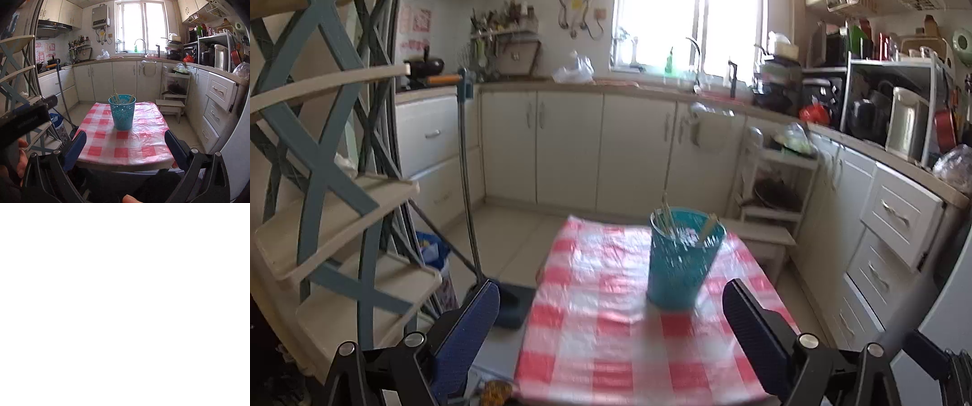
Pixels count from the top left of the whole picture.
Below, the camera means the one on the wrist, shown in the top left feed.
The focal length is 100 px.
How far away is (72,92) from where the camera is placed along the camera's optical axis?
5.120 ft

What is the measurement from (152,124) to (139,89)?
39.87 inches

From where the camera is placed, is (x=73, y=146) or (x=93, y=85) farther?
(x=93, y=85)

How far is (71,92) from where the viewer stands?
1512mm

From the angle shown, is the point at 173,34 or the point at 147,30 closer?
the point at 173,34

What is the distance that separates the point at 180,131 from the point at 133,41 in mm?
1818

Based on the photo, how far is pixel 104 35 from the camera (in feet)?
5.165

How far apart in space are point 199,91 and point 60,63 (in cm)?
253.5

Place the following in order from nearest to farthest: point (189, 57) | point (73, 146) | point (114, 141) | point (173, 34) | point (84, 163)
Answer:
point (73, 146)
point (84, 163)
point (114, 141)
point (189, 57)
point (173, 34)

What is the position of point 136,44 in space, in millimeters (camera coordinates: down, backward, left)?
(-1216, -1659, -223)

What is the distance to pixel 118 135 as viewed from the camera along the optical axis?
1.548 ft

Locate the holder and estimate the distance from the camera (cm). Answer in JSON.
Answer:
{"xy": [122, 112], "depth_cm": 44.4}

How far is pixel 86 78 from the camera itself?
59.93 inches

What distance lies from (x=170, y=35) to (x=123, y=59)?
40.85 inches

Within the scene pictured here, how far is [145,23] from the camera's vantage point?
1.432 metres

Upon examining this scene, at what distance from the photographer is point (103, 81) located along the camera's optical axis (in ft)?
4.945

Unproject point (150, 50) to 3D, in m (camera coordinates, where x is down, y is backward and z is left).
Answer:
(-1.117, -1.699, -0.512)

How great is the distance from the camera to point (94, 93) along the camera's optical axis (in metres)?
1.639
